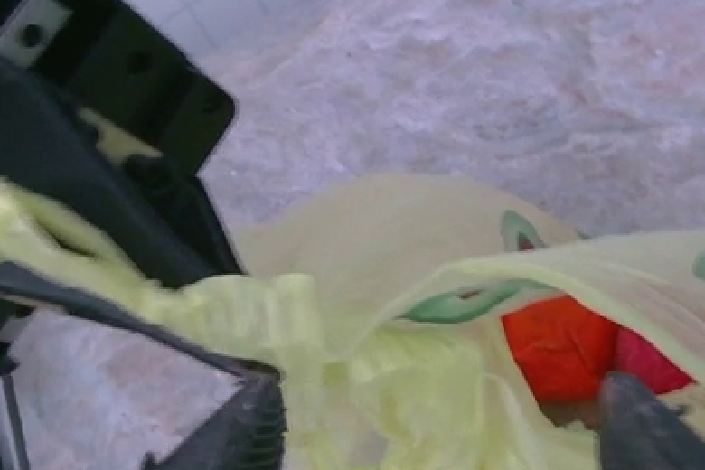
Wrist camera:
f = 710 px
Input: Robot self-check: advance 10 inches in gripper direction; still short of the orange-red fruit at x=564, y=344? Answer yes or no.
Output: no
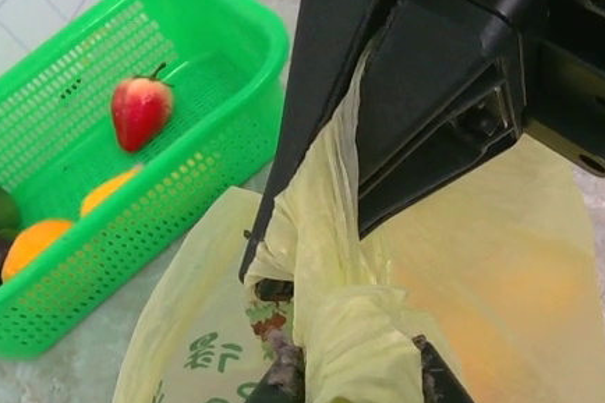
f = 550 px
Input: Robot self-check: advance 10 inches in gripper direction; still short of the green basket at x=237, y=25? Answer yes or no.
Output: yes
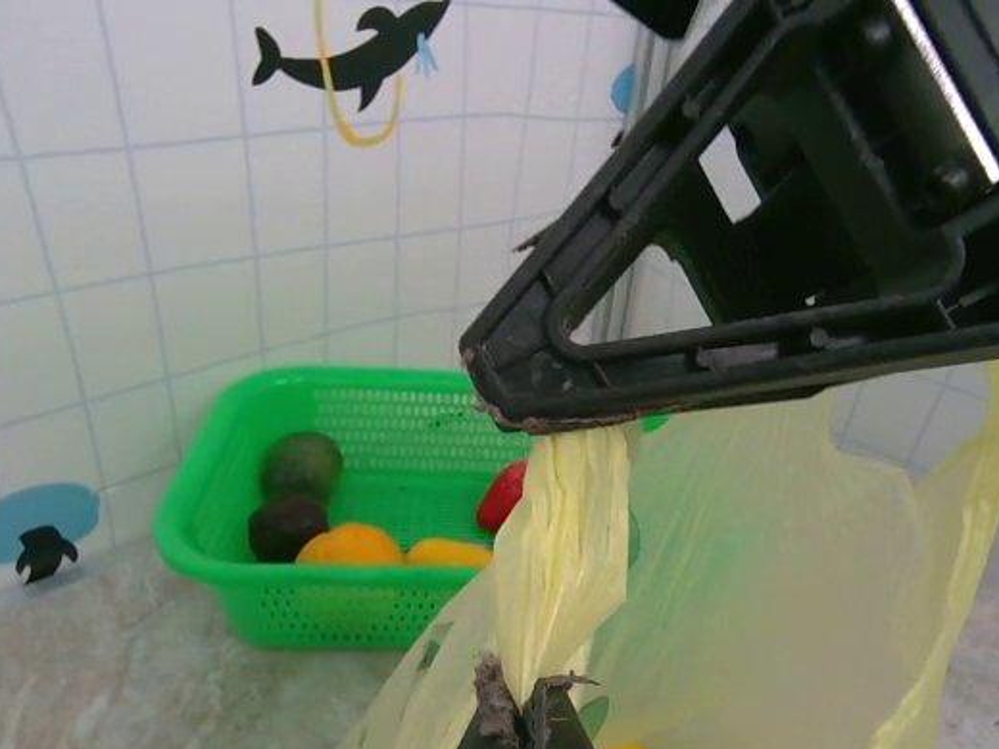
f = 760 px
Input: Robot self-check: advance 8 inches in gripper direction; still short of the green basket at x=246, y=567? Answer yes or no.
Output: yes
